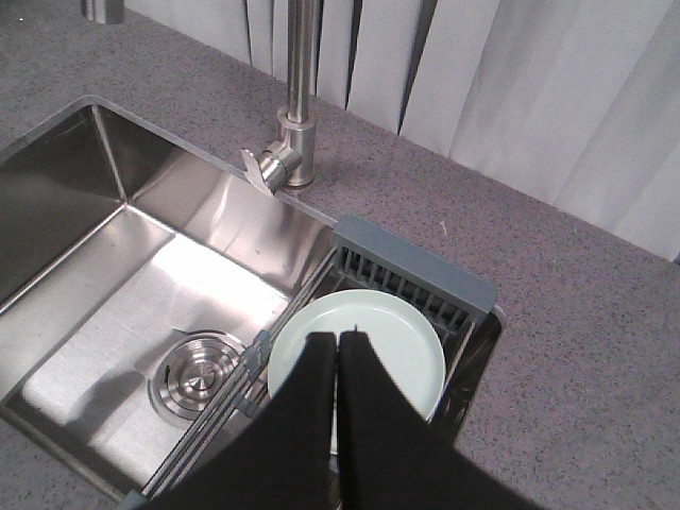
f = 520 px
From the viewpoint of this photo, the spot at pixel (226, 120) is seventy centimetres away.
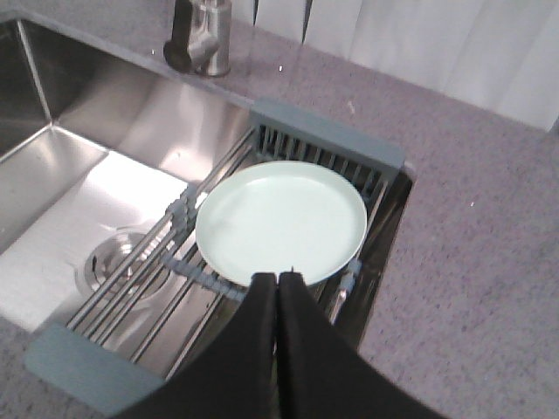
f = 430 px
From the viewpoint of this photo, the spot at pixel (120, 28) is sixty-two centimetres away.
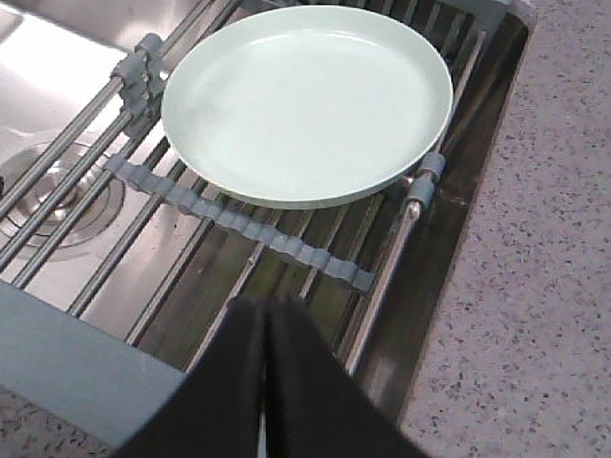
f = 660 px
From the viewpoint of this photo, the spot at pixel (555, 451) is twenty-seven centimetres away.
